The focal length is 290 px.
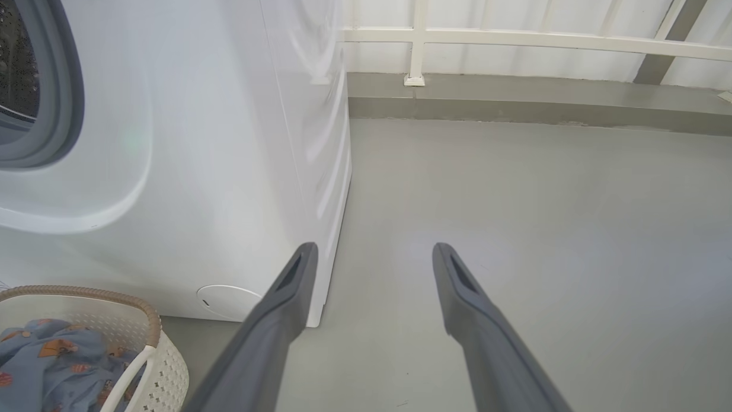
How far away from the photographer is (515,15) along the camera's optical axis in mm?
836

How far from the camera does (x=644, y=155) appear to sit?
0.78m

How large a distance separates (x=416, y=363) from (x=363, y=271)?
0.18 metres

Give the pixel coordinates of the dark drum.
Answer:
(10, 51)

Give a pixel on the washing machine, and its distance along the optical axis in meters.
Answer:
(211, 169), 0.239 meters

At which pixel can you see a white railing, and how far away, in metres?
[520,38], 0.847 metres

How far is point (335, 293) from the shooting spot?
19.74 inches

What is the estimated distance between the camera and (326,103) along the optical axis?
15.70 inches

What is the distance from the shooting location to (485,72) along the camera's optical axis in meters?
1.01

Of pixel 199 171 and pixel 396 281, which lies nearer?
pixel 199 171

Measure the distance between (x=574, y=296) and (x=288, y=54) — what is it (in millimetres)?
560

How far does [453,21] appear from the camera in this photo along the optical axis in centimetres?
85.4

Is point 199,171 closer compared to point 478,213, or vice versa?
point 199,171

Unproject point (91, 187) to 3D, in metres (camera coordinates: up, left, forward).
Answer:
(0.020, 0.286, 0.292)

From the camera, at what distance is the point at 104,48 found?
19.4cm

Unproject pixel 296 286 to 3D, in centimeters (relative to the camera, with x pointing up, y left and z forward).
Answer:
(-2.3, 1.9, 8.1)

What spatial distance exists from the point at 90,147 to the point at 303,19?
0.23 meters

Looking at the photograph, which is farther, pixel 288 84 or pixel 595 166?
pixel 595 166

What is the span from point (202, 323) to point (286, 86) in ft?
1.38

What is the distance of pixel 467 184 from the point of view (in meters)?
0.70
